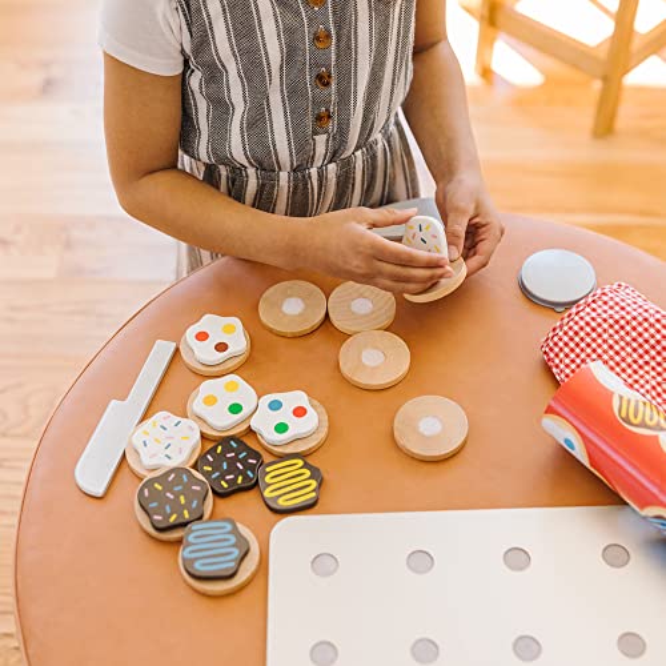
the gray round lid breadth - 0.063 m
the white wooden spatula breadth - 0.025 m
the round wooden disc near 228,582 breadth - 0.052 m
